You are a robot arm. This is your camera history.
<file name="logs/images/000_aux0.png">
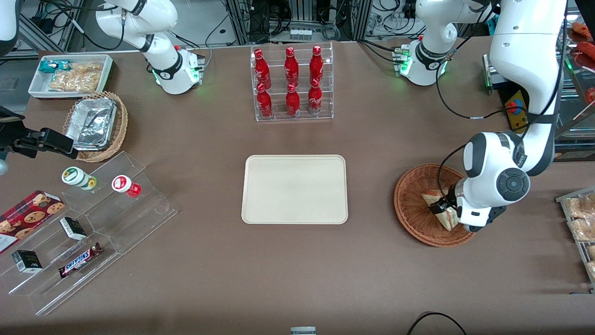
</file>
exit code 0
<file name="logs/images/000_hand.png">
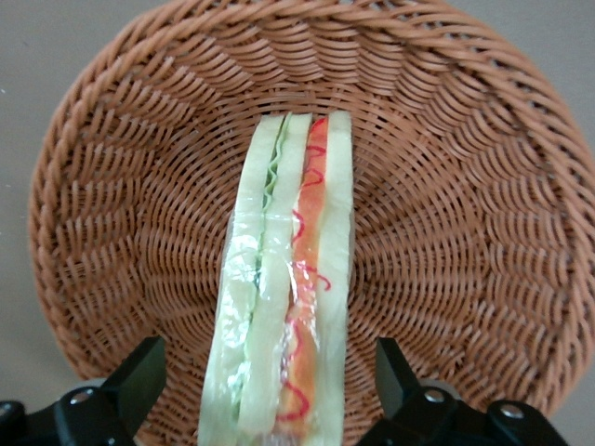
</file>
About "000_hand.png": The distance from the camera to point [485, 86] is 0.150 m.
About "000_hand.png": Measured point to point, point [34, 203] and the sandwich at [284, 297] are 0.146 m apart.
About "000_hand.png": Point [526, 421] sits 0.093 m from the camera.
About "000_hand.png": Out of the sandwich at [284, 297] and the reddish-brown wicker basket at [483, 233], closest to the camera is the sandwich.
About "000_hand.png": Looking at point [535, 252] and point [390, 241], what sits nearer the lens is point [535, 252].
